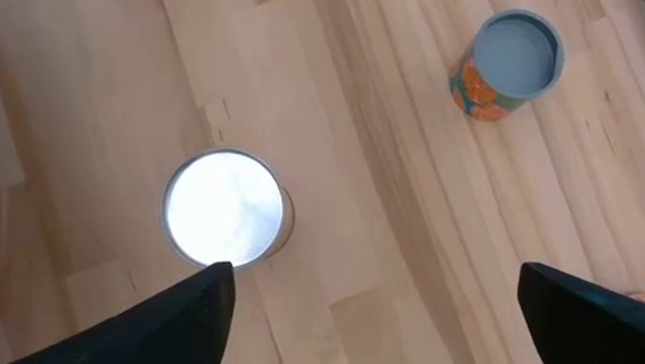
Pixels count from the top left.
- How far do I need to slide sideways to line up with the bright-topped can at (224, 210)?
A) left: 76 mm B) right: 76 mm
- A
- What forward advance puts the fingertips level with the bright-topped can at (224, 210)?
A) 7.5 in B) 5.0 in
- B
